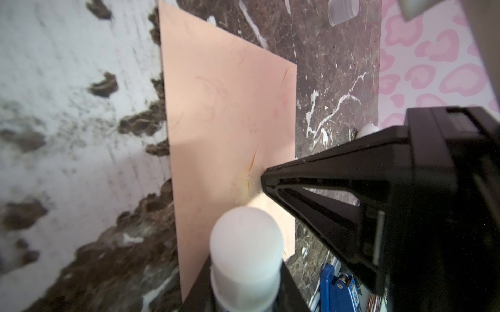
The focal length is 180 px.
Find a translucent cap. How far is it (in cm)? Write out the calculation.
Pixel: (342, 10)
Edge pixels: (328, 13), (357, 13)
Size in the image = 357 - 328 = 29 px
Physical size ~ 3.0 cm
Distance = focal length * physical size / size in the image = 180 * 3.0 / 29 = 18.6 cm
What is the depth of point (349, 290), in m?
0.215
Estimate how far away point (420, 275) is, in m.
0.066
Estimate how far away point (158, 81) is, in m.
0.073
